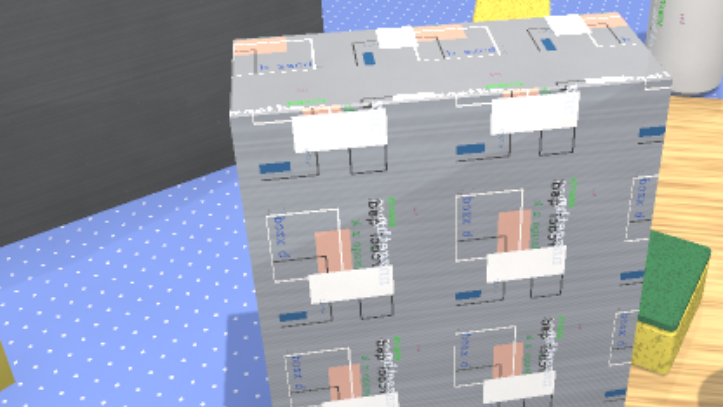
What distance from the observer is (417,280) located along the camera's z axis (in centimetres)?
35.9

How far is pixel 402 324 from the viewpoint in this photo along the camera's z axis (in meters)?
0.37

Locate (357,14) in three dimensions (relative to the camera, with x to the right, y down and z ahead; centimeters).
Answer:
(-0.4, -18.2, 86.8)

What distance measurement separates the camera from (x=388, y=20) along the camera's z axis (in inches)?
33.66

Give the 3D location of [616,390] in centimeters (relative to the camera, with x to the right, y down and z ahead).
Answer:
(11.6, 8.5, 40.9)

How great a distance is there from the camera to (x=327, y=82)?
32.5 cm

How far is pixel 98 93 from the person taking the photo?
1.903 feet

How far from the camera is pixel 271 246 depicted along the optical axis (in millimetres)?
342

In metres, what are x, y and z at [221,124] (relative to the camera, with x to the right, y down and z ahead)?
(-0.096, -0.055, 0.639)

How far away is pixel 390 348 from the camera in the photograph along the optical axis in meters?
0.38

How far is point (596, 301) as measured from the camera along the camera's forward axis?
0.38 metres

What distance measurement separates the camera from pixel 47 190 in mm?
595
